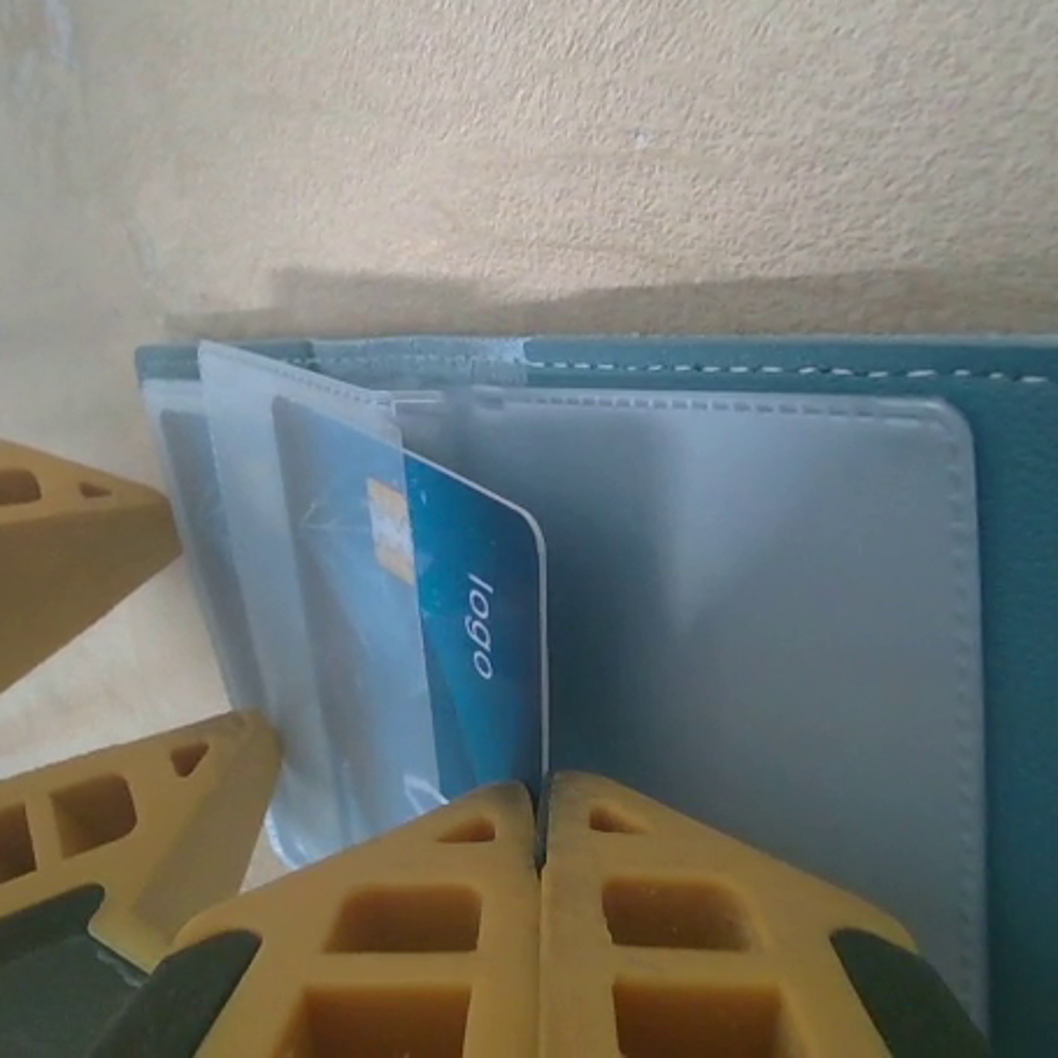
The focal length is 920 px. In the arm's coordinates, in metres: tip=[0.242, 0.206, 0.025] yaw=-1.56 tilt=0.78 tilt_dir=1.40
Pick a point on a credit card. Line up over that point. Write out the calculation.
Credit card: pixel (480, 615)
Spot straight below the gripper: (634, 766)
Error right in the image ~ -0.012 m
Error up in the image ~ 0.019 m
Image right, in the arm's axes = (cos(yaw), sin(yaw)) = (cos(-1.56), sin(-1.56)) = (0.011, -1.000)
Image up, in the arm's axes = (-sin(yaw), cos(yaw)) = (1.000, 0.011)
Move = error right * image right + error up * image up = -0.012 * (0.011, -1.000) + 0.019 * (1.000, 0.011) = (0.019, 0.012) m
Goal = tip + move = (0.242, 0.206) + (0.019, 0.012) = (0.261, 0.218) m
Length of the move = sqrt(0.019**2 + 0.012**2) = 0.022 m
Lined up already (within 0.02 m)? 0.022 >= 0.02, so no
